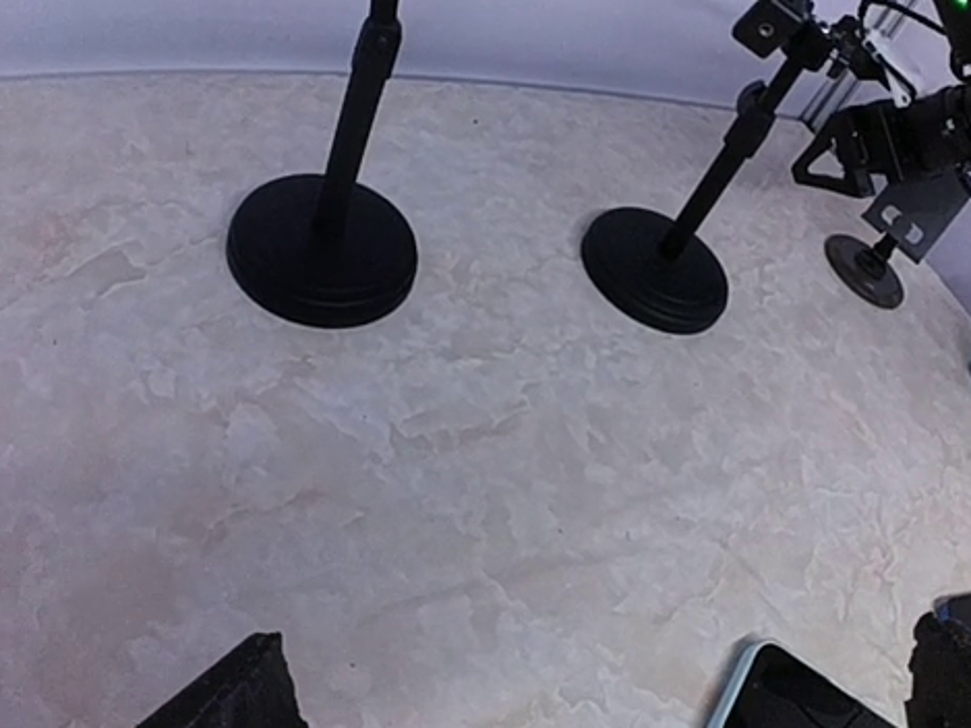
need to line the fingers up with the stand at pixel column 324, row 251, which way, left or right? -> Left
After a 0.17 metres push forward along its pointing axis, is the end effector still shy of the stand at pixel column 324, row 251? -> Yep
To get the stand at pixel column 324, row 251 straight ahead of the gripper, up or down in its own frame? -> Down
